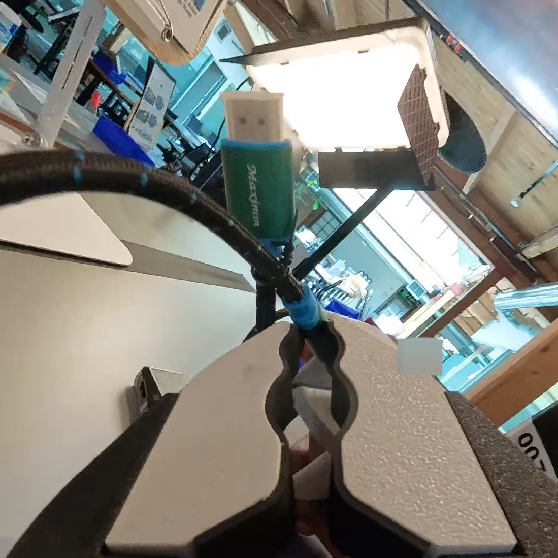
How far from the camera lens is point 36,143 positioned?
380 mm

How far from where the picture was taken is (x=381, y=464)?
0.229 feet

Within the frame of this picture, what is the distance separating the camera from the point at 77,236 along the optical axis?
0.346 metres

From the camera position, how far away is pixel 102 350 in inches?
9.94

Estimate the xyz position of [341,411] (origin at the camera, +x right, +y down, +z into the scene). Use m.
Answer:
(0.016, 0.033, 0.096)

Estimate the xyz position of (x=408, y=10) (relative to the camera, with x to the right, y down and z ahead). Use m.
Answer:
(1.318, -2.542, 4.530)

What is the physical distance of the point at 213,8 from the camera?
43.8 cm

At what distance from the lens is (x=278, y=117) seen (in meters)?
0.115

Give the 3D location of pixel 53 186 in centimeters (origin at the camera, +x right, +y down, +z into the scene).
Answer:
(-3.1, -1.2, 6.4)

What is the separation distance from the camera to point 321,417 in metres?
0.130

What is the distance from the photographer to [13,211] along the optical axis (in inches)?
11.94

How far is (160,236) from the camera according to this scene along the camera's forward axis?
0.536m
